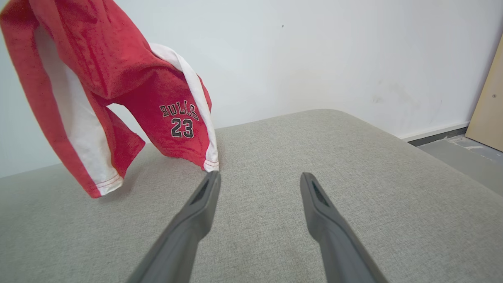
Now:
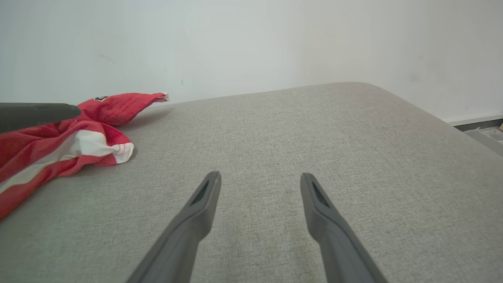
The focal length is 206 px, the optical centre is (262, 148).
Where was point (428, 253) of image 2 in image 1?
[370, 245]
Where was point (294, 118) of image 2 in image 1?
[267, 145]
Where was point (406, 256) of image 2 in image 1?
hidden
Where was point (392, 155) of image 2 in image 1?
[346, 170]
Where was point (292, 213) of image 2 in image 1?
[262, 224]
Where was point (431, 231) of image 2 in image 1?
[373, 227]
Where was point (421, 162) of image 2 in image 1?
[369, 173]
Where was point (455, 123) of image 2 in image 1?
[421, 136]
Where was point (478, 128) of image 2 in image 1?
[445, 137]
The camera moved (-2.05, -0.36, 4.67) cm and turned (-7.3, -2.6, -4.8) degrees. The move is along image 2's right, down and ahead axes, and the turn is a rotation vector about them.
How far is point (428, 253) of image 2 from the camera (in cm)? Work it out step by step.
Match in image 1: (370, 245)
Lens distortion: too large to triangulate
Estimated depth ≈ 14.5 cm
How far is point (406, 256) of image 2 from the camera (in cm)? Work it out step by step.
Match in image 1: hidden, so can't triangulate
Estimated depth ≈ 14.5 cm
